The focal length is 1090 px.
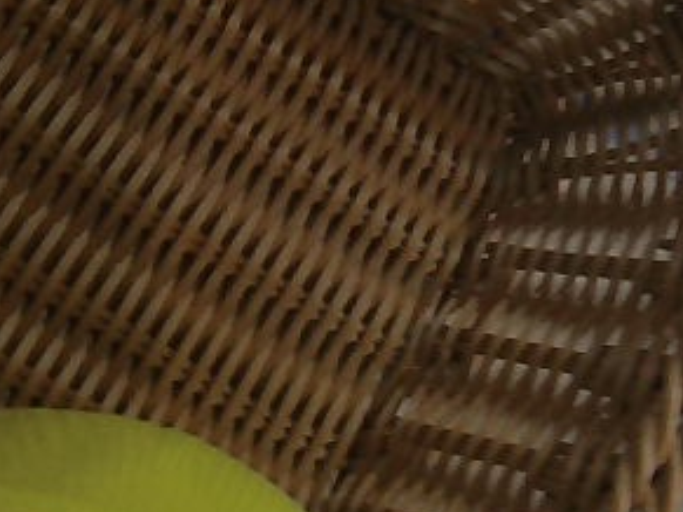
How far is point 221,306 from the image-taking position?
244 millimetres

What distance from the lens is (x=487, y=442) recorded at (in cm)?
23.2

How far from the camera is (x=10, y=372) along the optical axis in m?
0.228

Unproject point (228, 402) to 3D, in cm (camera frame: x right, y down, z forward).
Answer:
(-2.5, 3.2, 24.2)

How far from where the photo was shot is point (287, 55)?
9.98 inches

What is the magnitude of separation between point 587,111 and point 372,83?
50mm

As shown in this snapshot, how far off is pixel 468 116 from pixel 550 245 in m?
0.037

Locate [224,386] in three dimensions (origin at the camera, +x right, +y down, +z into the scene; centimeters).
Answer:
(-2.6, 2.9, 24.2)

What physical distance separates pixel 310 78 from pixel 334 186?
2.6 centimetres

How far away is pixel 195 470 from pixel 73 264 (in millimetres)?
107

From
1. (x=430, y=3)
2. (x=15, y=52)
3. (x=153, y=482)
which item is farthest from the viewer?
(x=430, y=3)

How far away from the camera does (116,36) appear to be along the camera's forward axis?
9.53 inches

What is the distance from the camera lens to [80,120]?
23.8 centimetres

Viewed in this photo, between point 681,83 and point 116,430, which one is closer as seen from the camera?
point 116,430

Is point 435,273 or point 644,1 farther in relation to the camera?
point 435,273

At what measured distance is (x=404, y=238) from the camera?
25.6 cm

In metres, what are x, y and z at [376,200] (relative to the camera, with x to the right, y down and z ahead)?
(0.008, -0.013, 0.255)

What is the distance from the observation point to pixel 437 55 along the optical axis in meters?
0.260

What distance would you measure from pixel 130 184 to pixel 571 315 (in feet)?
0.329

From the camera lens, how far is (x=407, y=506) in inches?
9.27

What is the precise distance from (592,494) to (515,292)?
0.053 m

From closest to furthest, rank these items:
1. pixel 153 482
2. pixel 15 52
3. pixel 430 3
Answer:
pixel 153 482
pixel 15 52
pixel 430 3

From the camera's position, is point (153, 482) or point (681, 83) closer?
point (153, 482)
